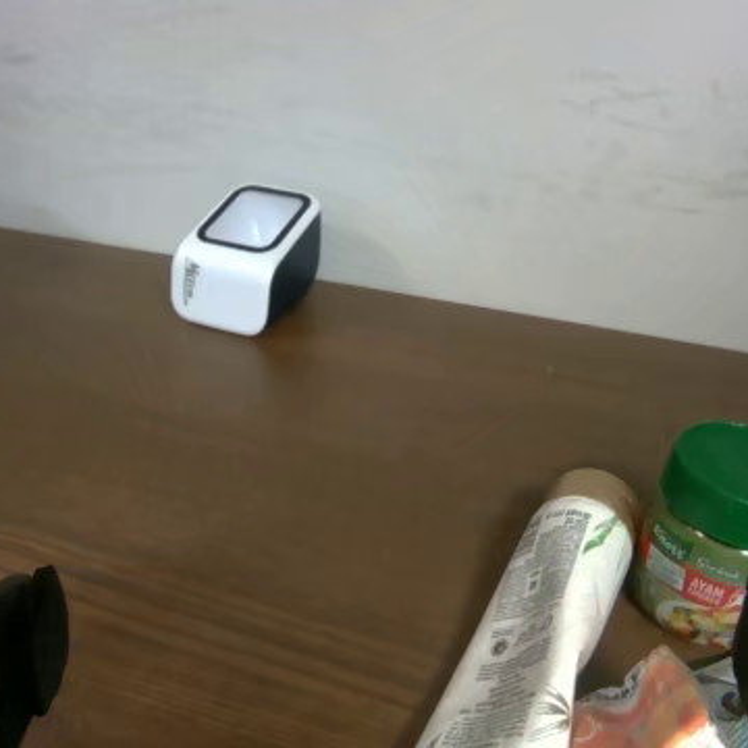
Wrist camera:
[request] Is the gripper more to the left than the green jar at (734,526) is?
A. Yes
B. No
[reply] A
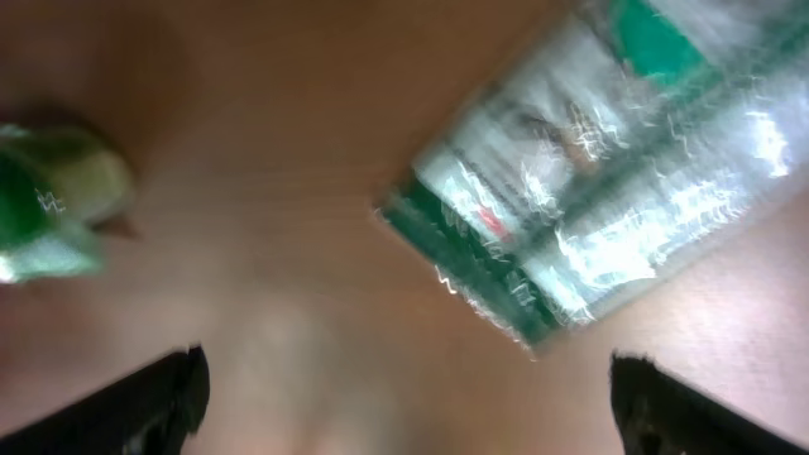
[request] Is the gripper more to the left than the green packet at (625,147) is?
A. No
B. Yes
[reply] B
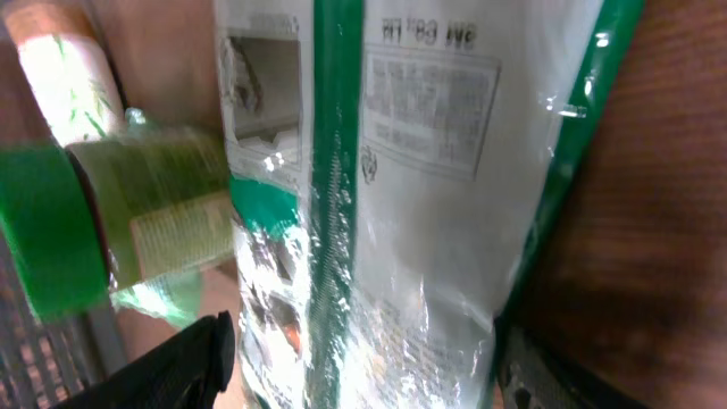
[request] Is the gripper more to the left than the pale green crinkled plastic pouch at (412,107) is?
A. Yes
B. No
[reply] A
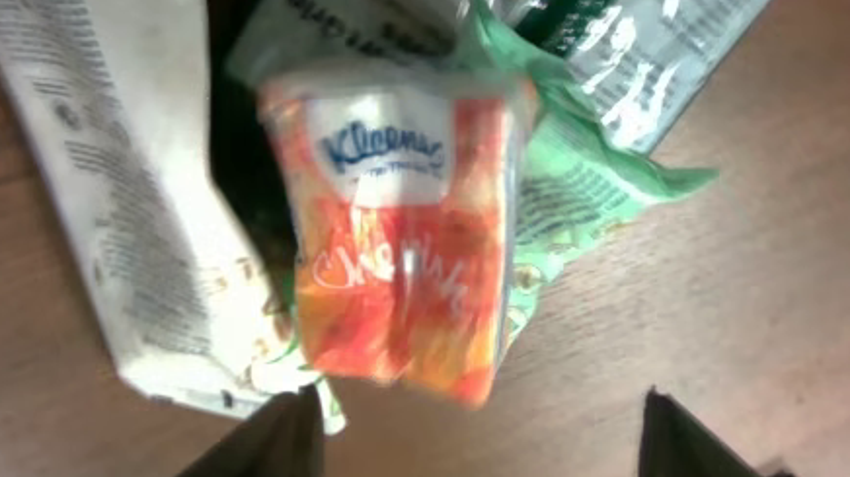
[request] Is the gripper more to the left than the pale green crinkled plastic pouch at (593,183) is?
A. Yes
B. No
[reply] A
